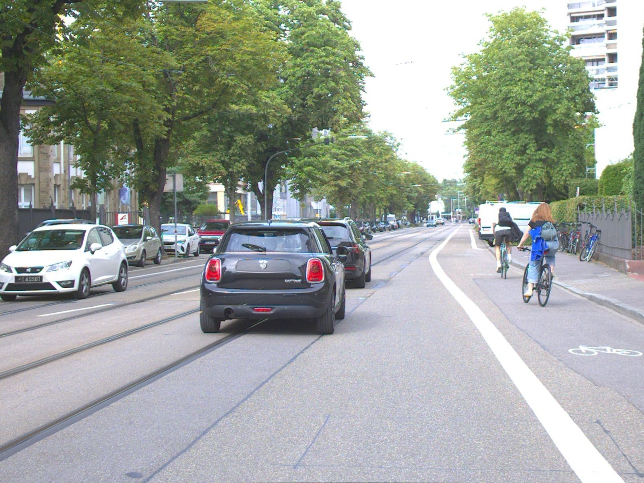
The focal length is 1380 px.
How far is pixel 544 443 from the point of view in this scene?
947 centimetres

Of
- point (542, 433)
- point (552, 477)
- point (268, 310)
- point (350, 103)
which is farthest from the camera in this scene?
point (350, 103)

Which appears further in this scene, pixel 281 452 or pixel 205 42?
pixel 205 42

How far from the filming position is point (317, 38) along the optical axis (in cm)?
7845

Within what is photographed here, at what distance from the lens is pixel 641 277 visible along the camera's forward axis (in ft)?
97.6

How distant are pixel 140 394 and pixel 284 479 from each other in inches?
145

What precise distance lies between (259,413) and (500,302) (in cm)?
1353

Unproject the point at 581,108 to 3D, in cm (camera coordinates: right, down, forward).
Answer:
(1472, -748, 7817)

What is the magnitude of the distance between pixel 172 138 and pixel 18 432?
4575 centimetres

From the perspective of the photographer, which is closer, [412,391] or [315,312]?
[412,391]

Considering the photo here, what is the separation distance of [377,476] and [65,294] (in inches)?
770

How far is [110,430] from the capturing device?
961 centimetres

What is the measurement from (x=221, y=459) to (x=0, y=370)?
5.38 metres

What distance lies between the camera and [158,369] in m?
13.3

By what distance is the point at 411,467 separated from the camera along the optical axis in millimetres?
8410

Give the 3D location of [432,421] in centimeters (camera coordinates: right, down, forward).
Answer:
(82, 133, 1024)

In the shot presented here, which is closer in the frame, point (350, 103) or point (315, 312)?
point (315, 312)

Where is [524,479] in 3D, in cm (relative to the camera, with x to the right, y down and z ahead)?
(119, 139, 809)

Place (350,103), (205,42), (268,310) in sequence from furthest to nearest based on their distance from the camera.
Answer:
(350,103) > (205,42) > (268,310)

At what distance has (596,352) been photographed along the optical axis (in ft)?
50.8

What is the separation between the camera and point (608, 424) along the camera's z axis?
10.3m

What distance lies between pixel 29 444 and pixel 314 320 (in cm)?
781

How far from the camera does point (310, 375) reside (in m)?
13.0
